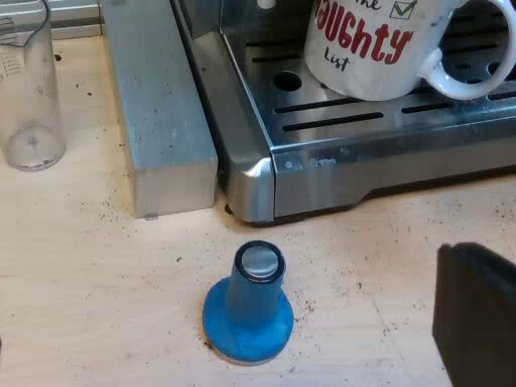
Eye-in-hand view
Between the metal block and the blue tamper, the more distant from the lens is the metal block.
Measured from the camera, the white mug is 34.2 cm away.
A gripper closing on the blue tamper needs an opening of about 4.7 cm.
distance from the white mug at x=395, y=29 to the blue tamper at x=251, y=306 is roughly 17.2 cm
